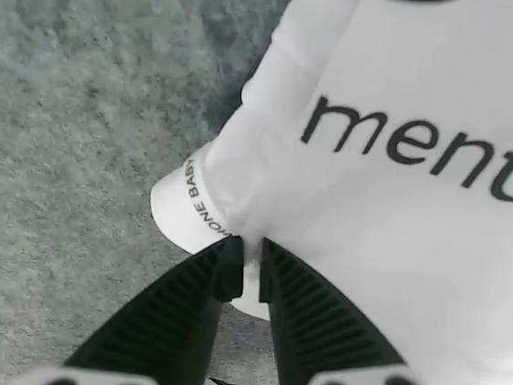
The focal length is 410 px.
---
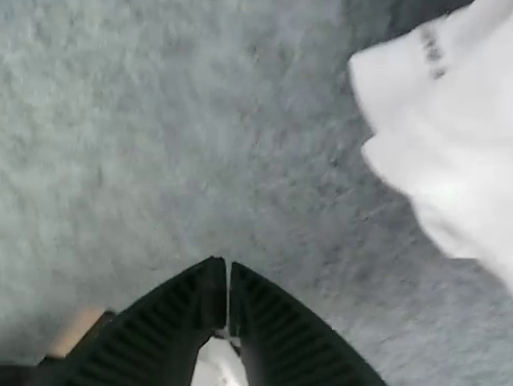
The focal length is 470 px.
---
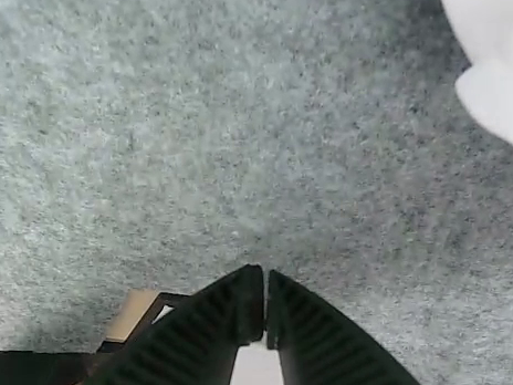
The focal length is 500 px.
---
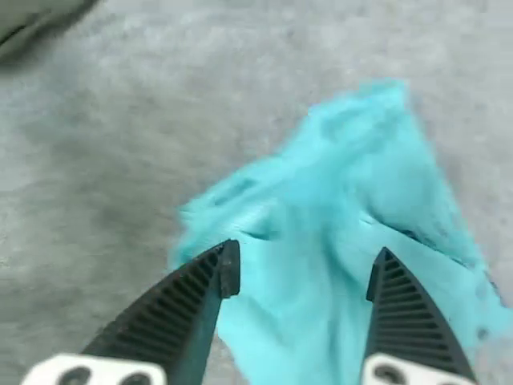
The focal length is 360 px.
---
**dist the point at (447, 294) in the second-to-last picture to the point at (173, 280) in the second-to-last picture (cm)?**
roughly 12.3 centimetres

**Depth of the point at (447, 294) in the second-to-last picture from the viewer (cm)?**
Its depth is about 21.1 centimetres.

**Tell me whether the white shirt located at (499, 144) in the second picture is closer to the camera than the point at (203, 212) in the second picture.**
Yes

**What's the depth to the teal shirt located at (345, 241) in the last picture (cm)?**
20.3 centimetres from the camera.

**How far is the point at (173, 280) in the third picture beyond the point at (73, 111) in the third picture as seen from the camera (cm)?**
About 5.1 centimetres.

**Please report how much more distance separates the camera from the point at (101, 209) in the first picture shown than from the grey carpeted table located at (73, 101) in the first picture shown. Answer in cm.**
The point at (101, 209) in the first picture shown is farther by 3.3 centimetres.

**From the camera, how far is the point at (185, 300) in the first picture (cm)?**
10.2 centimetres, roughly.

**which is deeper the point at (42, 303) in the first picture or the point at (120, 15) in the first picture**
The point at (42, 303) in the first picture lies farther out.

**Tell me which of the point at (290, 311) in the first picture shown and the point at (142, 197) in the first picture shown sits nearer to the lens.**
The point at (290, 311) in the first picture shown is the nearer one.

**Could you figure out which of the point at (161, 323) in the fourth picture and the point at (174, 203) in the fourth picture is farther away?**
The farther one is the point at (174, 203) in the fourth picture.

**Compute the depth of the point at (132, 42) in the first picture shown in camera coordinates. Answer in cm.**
Maybe 14.2 centimetres.

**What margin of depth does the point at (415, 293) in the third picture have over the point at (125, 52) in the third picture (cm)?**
I'd say 5.2 centimetres.

